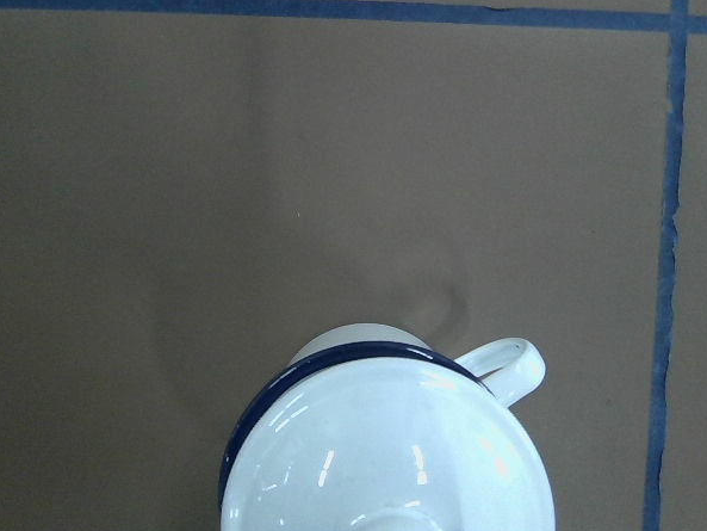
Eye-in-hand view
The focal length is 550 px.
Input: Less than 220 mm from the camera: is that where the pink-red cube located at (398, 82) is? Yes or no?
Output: pink-red cube not visible
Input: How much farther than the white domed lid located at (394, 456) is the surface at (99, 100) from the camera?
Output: 140 mm
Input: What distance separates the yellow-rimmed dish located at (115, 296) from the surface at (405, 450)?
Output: not in view
